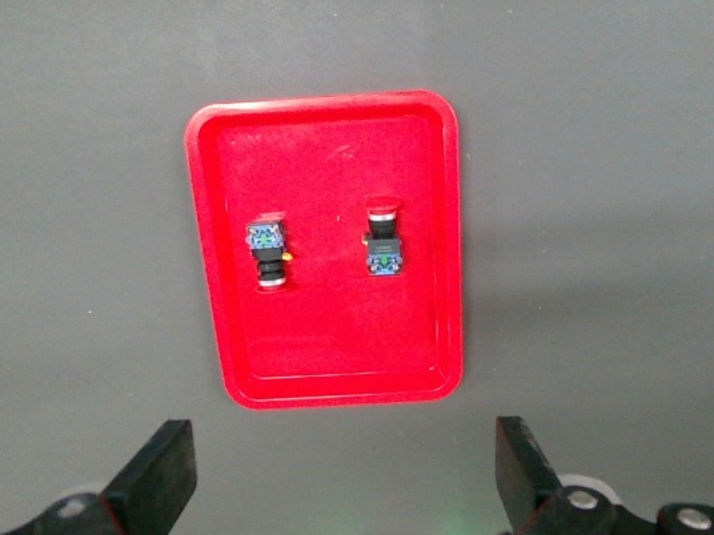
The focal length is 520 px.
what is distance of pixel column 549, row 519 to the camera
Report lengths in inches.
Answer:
3.9 inches
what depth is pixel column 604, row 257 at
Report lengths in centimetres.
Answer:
54.8 centimetres
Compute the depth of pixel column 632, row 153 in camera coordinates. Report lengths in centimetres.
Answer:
51.4 centimetres
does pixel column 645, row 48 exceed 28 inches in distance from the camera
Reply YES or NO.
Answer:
NO
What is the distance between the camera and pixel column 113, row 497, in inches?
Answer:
4.6 inches
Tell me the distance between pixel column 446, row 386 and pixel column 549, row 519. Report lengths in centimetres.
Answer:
48.9 centimetres
